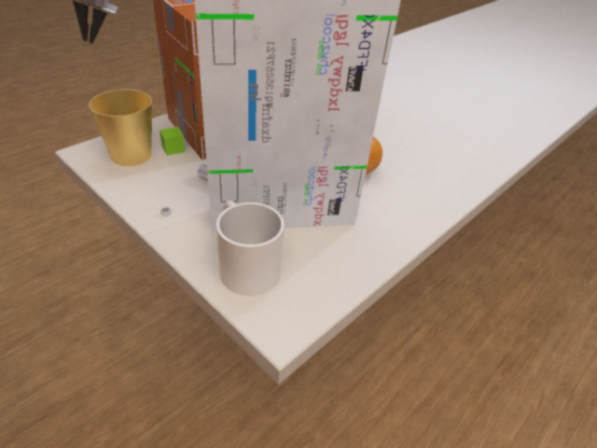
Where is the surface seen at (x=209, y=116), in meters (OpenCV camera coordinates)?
(-0.097, -0.118, 0.489)

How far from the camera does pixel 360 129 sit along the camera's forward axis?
53.1 centimetres

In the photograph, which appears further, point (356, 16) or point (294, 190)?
point (294, 190)

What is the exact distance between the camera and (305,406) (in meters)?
1.123

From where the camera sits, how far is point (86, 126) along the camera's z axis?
6.770 ft

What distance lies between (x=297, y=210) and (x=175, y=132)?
0.890 feet

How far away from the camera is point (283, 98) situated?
490 millimetres

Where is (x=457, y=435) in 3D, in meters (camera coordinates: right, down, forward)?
(0.381, 0.507, 1.099)

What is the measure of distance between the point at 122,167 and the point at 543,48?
115.5 cm

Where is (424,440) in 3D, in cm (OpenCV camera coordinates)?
(29.9, 51.2, 108.4)

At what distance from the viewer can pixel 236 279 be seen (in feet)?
1.659

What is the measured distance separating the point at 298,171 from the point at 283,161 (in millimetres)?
26

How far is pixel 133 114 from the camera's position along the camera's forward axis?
63.8 centimetres

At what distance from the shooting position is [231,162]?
20.97 inches

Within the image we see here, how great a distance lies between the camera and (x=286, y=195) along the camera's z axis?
57.8cm

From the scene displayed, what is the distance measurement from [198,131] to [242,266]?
0.297 meters

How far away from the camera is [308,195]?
1.914 ft

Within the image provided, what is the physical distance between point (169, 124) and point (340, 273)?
0.448 metres

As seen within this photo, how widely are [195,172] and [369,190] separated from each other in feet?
0.892
